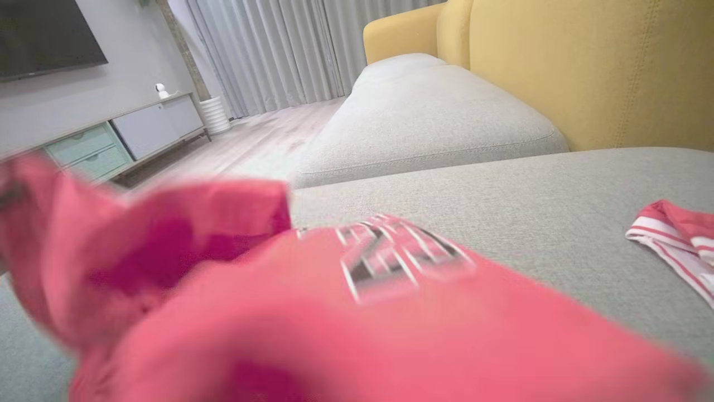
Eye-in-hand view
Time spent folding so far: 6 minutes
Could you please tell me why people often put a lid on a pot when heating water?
A lid keeps heat in, so the water boils sooner.

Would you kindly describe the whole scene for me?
This is a living room seen from just above a sofa, with a blurry reddish-pink garment in the foreground and another piece of red and white clothing to the right. Beyond the sofa there are long curtains, a low cabinet against the wall and a dark screen above it.

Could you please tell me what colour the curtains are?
The curtains are grey.

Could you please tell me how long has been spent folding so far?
6 minutes

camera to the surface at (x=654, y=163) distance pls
around 0.28 metres

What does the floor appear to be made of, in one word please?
Wood

